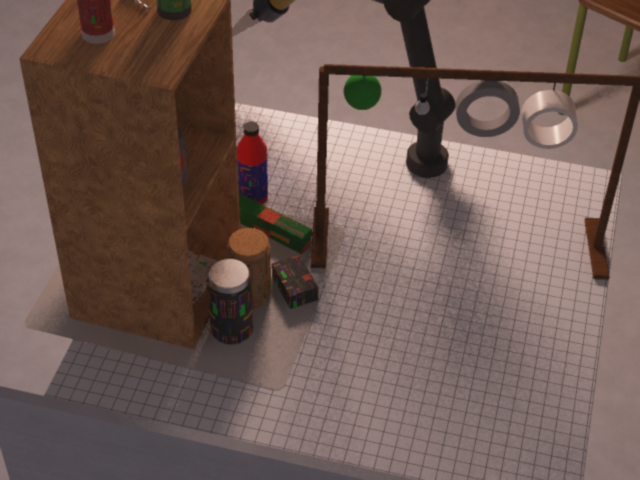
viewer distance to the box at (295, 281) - 232cm
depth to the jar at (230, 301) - 217cm
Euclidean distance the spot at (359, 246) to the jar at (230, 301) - 37cm
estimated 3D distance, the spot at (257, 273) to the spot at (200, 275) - 15cm
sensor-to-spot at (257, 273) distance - 225cm
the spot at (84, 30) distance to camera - 189cm
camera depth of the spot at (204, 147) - 218cm
